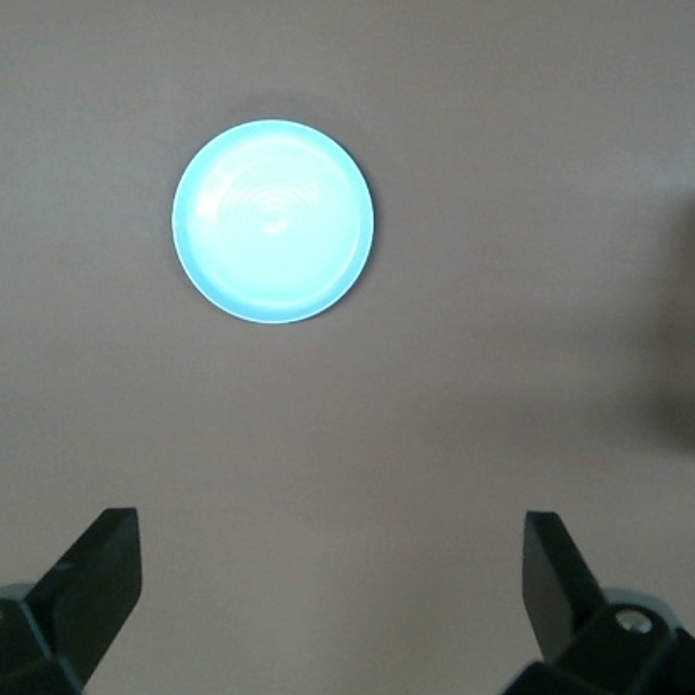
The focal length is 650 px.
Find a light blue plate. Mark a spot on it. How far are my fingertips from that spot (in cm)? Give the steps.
Where the fingertips would meet: at (331, 548), depth ≈ 16.4 cm
Light blue plate: at (271, 206), depth ≈ 60.9 cm
Ahead = object depth − fingertip depth = 60.9 − 16.4 = 44.5 cm
Right of the fingertips ≈ -8.3 cm
Down from the fingertips ≈ -15.1 cm
Total distance = √(ahead² + right² + down²) = √(44.5² + (-8.3)² + (-15.1)²) = 47.7 cm
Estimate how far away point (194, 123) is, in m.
0.610
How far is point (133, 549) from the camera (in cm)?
15.0
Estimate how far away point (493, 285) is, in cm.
61.5
